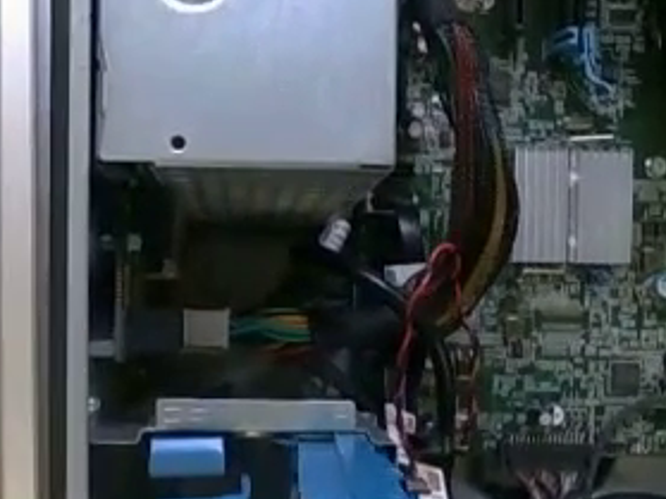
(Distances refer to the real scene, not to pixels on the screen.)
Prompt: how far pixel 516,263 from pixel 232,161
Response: 178 millimeters

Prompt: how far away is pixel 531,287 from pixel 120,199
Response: 181 millimeters

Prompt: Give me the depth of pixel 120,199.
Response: 222 millimeters

